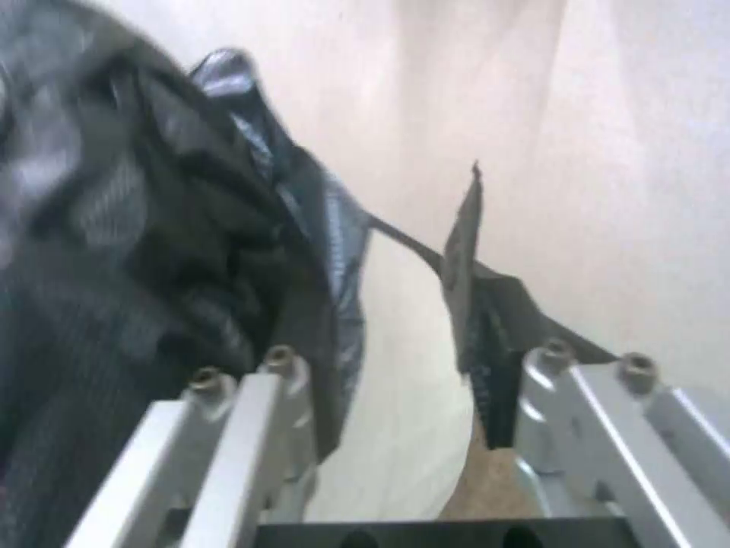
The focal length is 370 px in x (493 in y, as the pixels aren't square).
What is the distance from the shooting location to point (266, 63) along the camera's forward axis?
0.677 m

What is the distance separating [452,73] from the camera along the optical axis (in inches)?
17.37

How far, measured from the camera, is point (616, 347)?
18.38 inches

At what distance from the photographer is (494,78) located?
0.410m

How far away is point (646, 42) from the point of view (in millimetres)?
295

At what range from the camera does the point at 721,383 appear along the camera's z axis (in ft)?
1.294
